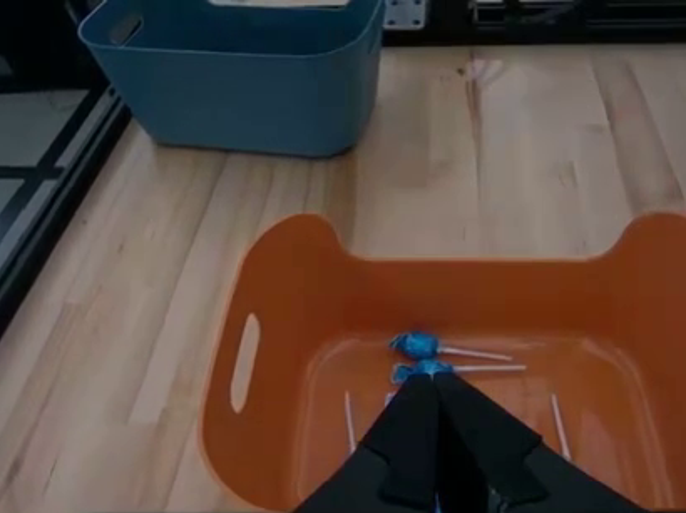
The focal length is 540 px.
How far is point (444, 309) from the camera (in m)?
0.394
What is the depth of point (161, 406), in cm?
38.8
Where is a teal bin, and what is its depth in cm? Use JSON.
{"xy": [240, 77], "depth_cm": 47.7}
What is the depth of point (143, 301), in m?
0.449
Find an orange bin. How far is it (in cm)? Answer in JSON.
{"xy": [636, 328], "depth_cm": 36.8}
